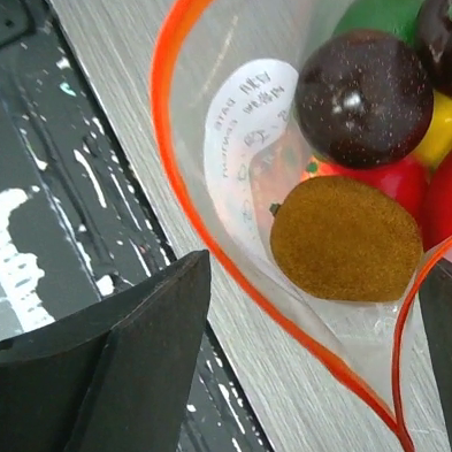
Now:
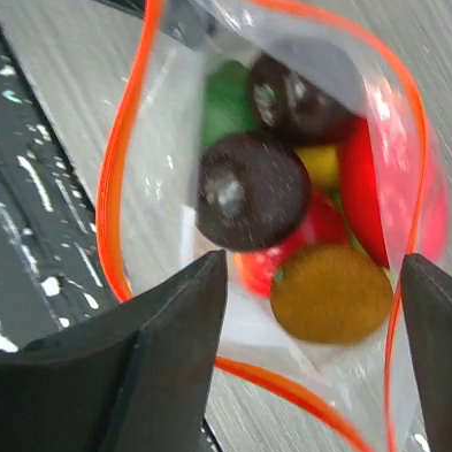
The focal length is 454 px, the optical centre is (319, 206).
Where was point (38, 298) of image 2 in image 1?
[93, 297]
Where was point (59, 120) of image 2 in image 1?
[114, 112]
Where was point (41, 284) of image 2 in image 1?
[96, 283]
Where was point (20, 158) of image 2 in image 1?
[75, 152]
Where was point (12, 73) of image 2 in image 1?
[68, 65]
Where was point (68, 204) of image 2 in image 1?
[122, 199]
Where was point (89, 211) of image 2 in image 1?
[142, 205]
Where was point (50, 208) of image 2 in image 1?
[104, 204]
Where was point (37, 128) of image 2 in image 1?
[92, 121]
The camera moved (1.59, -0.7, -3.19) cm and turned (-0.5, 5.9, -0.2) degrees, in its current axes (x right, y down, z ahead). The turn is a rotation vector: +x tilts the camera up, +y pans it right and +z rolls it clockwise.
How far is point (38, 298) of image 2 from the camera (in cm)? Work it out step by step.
In image 1: (93, 297)
Lens distortion: small
Corrected for the turn = (93, 297) rotated by (0.5, -5.9, 0.2) degrees = (31, 297)
Disparity in x = 31 - 38 = -7 px, too small to triangulate
Depth ≈ 36.0 cm
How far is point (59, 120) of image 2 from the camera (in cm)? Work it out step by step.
In image 1: (114, 112)
Lens distortion: small
Corrected for the turn = (114, 112) rotated by (0.5, -5.9, 0.2) degrees = (55, 102)
Disparity in y = 102 - 120 = -18 px
Pixels from centre = 102 - 206 = -104 px
Depth = (focal length × move down - pixels from centre × move ahead) / disparity = (454 × (-0.7) - (-104) × (-3.19)) / (-18) = (-317.8 - 331.76) / (-18) = -649.56 / (-18) = 36.1 cm
